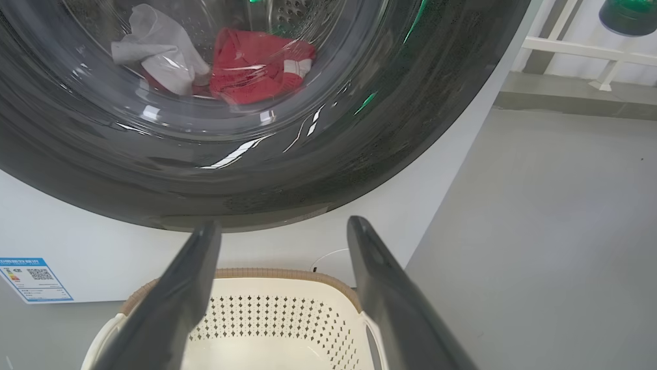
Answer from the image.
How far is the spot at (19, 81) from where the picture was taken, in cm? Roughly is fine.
22 cm.
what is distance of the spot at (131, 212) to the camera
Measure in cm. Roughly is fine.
The camera is 30 cm from the spot at (131, 212).
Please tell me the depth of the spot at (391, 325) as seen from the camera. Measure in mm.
70 mm.
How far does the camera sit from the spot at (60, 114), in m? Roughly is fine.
I'd say 0.25 m.
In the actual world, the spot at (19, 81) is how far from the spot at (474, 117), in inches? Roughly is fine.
17 in or so.
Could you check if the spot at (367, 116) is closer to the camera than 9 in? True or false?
False.
